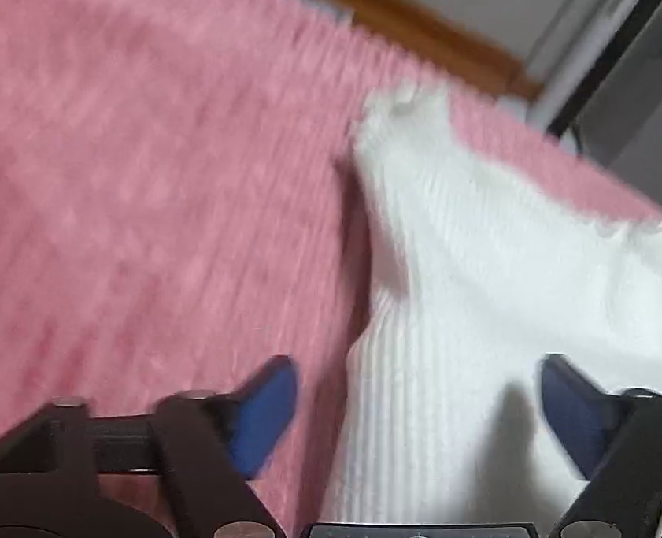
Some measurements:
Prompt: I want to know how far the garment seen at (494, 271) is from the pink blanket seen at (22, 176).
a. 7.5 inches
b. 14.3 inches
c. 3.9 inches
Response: a

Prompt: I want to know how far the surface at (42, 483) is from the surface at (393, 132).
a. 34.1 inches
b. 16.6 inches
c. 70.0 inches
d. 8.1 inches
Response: d

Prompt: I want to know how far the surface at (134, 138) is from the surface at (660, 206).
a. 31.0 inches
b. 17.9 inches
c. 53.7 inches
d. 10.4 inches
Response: c

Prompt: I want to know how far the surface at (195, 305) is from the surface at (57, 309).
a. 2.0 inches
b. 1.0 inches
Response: a

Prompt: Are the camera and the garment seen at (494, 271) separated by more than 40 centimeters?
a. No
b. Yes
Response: a

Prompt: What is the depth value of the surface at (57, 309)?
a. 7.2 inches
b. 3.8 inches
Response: a

